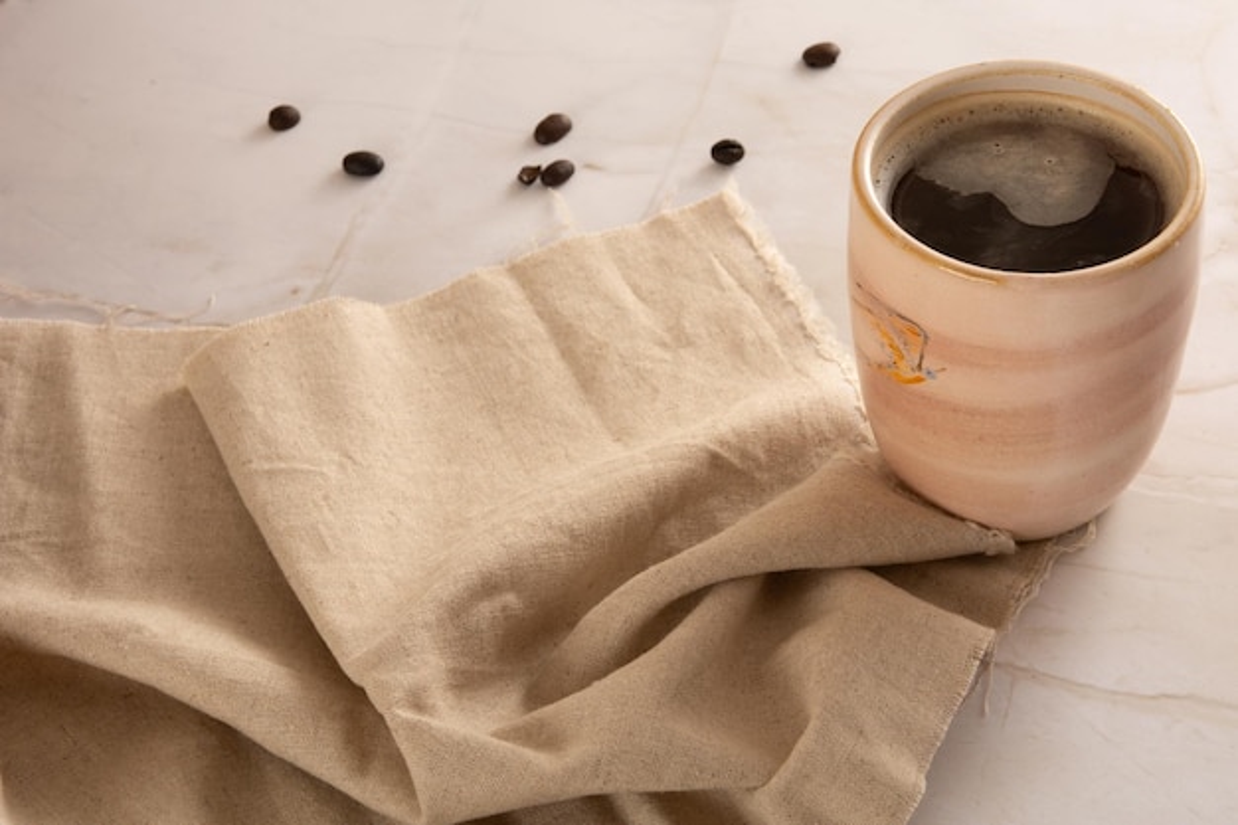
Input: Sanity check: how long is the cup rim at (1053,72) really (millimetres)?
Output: 80
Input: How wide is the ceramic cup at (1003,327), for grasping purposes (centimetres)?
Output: 8.0
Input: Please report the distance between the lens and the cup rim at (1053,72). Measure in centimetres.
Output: 64.3
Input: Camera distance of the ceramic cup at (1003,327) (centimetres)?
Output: 60.3
